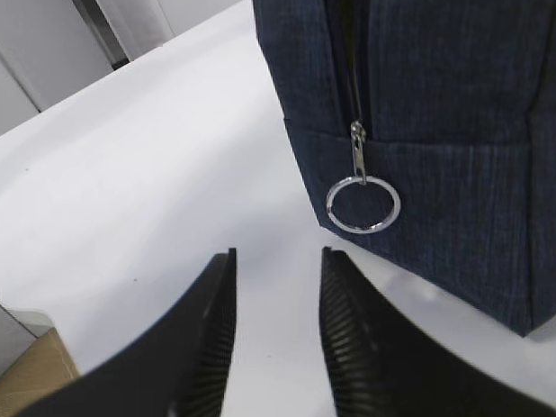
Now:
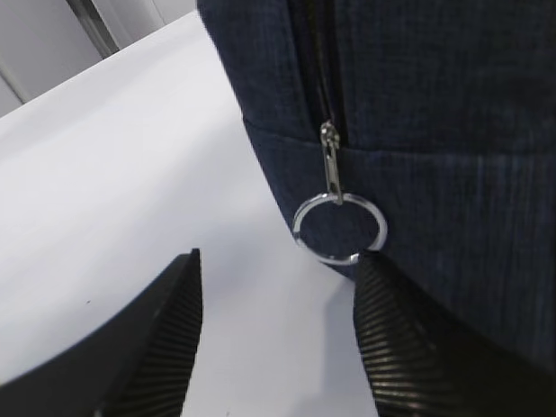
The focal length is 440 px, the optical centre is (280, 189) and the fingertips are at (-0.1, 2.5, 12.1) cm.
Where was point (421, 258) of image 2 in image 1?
[426, 226]
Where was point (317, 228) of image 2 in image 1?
[345, 204]
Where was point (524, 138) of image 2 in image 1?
[502, 133]
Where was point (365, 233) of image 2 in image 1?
[383, 208]
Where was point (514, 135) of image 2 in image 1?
[495, 131]
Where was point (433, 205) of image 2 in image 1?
[435, 184]
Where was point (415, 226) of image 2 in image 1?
[422, 201]
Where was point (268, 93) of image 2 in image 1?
[309, 99]
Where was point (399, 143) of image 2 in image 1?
[411, 137]
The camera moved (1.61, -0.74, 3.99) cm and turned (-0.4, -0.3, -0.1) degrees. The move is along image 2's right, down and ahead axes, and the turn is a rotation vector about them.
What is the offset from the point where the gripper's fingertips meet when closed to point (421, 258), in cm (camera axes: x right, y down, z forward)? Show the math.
Match in image 1: (426, 226)
Lens distortion: small
Corrected for the turn = (426, 226) rotated by (0.4, 0.3, 0.1) degrees = (428, 223)
Shift in y = 223 - 258 = -35 px
Pixels from centre = 223 - 189 = 34 px
Depth = (focal length * move down - pixels from centre * move ahead) / shift = (440 * (-0.74) - 34 * 3.99) / (-35) = (-325.6 - 135.66) / (-35) = -461.26 / (-35) = 13.2 cm
Right of the camera = (x - centre x) * depth / focal length = (421 - 280) * 13.2 / 440 = 4.2 cm
Down from the camera = (y - centre y) * depth / focal length = (258 - 189) * 13.2 / 440 = 2.1 cm
From the fingertips = (right, down, depth) - fingertips = (4.2, 2.1, 13.2) - (-0.1, 2.5, 12.1) = (4.3, -0.4, 1.1) cm
Between the fingers? maybe
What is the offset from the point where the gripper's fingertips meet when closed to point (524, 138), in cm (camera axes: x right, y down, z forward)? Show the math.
Match in image 1: (502, 133)
Lens distortion: small
Corrected for the turn = (502, 133) rotated by (0.4, 0.3, 0.1) degrees = (505, 130)
Shift in x = 505 - 524 = -19 px
Pixels from centre = 505 - 280 = 225 px
Depth = (focal length * move right - pixels from centre * move ahead) / shift = (440 * 1.61 - 225 * 3.99) / (-19) = (708.4 - 897.75) / (-19) = -189.35 / (-19) = 10.0 cm
Right of the camera = (x - centre x) * depth / focal length = (524 - 280) * 10.0 / 440 = 5.5 cm
Down from the camera = (y - centre y) * depth / focal length = (138 - 189) * 10.0 / 440 = -1.2 cm
From the fingertips = (right, down, depth) - fingertips = (5.5, -1.2, 10.0) - (-0.1, 2.5, 12.1) = (5.6, -3.7, -2.1) cm
Between the fingers? no
